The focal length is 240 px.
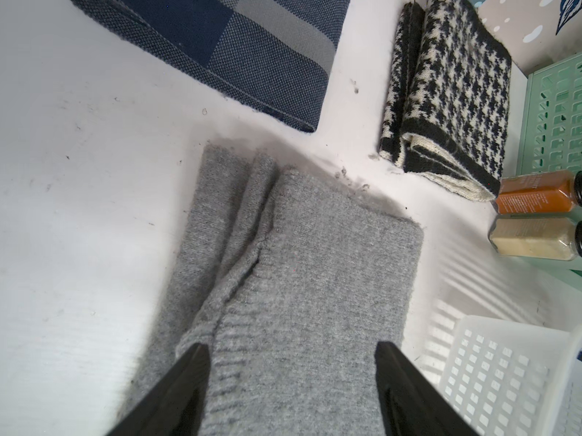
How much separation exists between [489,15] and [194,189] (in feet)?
1.867

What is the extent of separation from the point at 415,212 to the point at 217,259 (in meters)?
0.252

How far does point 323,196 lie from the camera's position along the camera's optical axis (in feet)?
0.671

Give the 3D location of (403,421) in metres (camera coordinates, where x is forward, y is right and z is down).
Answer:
(0.078, 0.036, 0.060)

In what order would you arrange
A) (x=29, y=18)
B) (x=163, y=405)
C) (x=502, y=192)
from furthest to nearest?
(x=502, y=192) → (x=29, y=18) → (x=163, y=405)

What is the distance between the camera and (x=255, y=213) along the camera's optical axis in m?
0.187

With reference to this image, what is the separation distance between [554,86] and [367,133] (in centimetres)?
39.5

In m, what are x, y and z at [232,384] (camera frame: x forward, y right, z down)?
(0.169, -0.040, 0.106)

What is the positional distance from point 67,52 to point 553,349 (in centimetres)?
45.1

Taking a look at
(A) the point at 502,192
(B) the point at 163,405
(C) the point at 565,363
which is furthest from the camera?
(A) the point at 502,192

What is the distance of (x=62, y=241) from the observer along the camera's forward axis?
17.4 cm

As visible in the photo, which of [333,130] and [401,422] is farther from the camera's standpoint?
[333,130]

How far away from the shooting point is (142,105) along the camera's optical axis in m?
0.196

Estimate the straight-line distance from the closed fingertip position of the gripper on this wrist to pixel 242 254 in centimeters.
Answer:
9.7

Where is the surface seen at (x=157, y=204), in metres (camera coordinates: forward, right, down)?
(0.198, -0.107, -0.011)

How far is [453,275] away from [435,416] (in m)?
0.340

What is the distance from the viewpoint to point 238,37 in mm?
208

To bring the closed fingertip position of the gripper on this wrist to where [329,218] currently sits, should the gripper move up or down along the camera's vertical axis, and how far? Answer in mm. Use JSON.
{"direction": "up", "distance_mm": 48}

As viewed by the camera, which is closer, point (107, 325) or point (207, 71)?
point (107, 325)

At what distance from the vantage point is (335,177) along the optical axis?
0.267m

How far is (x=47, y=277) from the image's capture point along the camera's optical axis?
0.559 ft

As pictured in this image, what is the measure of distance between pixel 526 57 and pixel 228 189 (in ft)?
2.057

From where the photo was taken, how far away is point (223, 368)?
16.7 cm

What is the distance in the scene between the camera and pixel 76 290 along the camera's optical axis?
0.177 meters

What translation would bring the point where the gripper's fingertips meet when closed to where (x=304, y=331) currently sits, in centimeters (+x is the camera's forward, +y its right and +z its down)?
(10.0, 0.9, 3.5)

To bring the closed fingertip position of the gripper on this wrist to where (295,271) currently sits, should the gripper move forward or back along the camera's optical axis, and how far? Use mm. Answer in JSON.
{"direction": "forward", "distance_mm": 96}

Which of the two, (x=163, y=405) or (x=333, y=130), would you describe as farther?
(x=333, y=130)
